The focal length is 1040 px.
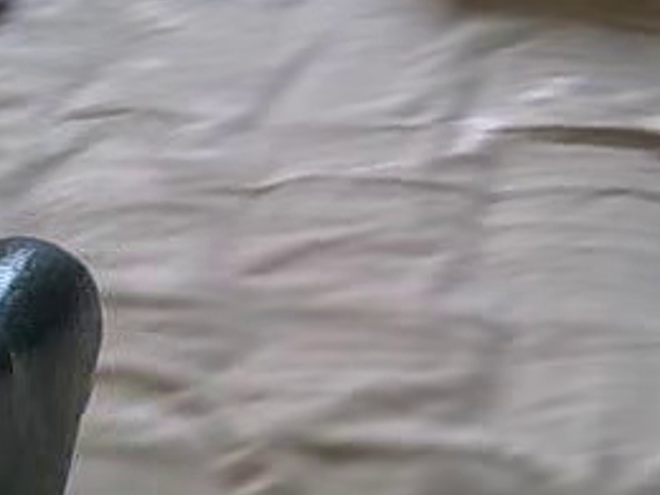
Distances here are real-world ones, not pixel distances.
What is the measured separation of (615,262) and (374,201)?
0.495 feet

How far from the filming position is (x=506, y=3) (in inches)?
34.62

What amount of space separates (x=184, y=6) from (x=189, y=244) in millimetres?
338

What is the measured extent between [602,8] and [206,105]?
37.0 centimetres

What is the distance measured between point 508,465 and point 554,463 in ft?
0.069

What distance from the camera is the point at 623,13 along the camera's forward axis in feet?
2.857

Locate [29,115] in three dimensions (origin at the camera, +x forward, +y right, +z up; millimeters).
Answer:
(713, -213, 93)

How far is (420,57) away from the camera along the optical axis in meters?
0.804

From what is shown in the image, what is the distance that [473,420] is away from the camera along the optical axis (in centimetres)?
48.5

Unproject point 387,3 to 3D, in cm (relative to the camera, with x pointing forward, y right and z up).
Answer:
(87.6, 4.7, 21.0)

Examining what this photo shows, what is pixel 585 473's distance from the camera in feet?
1.494

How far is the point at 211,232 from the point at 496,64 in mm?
305

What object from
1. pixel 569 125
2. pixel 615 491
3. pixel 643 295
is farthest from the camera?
pixel 569 125

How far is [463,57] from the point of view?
80.5cm

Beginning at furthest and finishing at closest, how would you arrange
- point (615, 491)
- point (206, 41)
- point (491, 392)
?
point (206, 41) → point (491, 392) → point (615, 491)

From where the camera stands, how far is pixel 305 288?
1.859 ft

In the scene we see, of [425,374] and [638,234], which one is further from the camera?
[638,234]

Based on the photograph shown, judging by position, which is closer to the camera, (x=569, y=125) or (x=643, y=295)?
(x=643, y=295)

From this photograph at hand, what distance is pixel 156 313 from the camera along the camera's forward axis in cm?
54.3

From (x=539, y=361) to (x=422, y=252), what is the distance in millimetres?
108

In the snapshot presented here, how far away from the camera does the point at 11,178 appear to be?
646 mm

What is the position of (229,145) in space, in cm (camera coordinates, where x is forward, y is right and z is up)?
(68.9, -7.0, 6.9)

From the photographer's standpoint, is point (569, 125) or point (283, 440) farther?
point (569, 125)
